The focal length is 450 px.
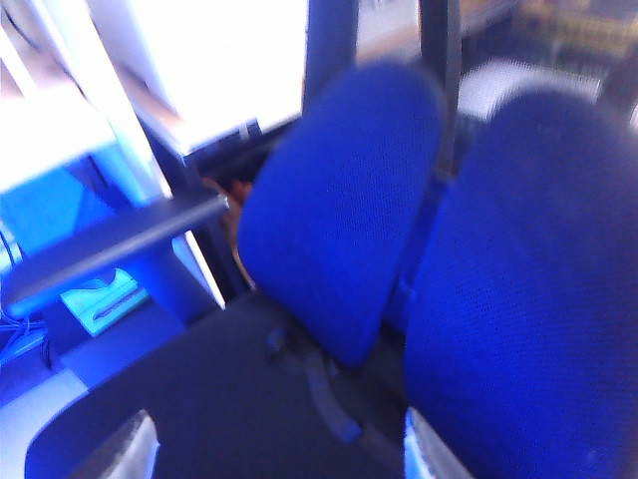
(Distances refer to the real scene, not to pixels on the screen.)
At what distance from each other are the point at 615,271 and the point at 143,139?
0.492 meters

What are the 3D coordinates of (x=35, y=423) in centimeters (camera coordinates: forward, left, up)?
(109.9, 70.1, -44.9)

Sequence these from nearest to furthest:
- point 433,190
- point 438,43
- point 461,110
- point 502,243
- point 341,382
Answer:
point 502,243 < point 433,190 < point 438,43 < point 341,382 < point 461,110

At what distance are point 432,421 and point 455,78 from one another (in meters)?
0.336

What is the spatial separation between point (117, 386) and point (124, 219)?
0.680 feet

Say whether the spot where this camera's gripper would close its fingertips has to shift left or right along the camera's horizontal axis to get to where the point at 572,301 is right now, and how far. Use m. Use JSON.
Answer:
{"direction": "right", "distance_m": 0.149}

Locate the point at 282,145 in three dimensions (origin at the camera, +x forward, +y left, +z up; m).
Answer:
(0.442, 0.041, 0.091)

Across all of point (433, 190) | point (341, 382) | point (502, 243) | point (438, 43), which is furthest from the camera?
point (341, 382)

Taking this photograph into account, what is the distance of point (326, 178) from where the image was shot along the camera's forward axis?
1.356 feet

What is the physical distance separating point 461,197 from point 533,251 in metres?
0.061

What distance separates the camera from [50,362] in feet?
3.972

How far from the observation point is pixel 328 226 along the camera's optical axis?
43.3 centimetres

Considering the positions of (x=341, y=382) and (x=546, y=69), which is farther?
(x=546, y=69)

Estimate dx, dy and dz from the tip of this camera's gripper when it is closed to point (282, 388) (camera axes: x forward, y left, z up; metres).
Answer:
(0.439, 0.041, -0.140)

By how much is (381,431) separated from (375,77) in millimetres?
359

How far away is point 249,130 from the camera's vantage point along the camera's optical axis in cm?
59.0

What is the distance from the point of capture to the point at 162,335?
0.685m

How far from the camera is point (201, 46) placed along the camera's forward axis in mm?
547

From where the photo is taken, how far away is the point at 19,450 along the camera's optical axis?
1055 millimetres

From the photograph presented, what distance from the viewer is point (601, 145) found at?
0.752ft

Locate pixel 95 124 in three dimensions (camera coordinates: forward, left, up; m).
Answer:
(0.540, 0.272, 0.135)

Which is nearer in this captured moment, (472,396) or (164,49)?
(472,396)

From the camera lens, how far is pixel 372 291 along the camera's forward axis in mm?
435

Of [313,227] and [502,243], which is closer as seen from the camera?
[502,243]

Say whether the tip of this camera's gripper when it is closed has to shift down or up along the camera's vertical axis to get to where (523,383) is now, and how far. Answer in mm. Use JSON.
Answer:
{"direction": "down", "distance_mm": 61}

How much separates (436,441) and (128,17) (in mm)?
585

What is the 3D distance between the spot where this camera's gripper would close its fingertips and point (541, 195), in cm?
21.8
